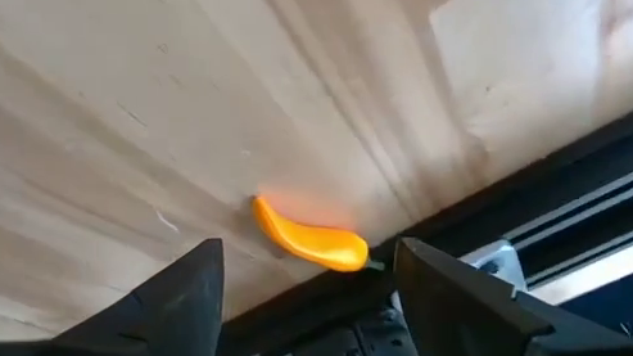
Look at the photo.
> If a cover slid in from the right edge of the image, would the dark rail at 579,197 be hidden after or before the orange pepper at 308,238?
Before
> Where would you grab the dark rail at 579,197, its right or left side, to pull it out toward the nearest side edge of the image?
Right
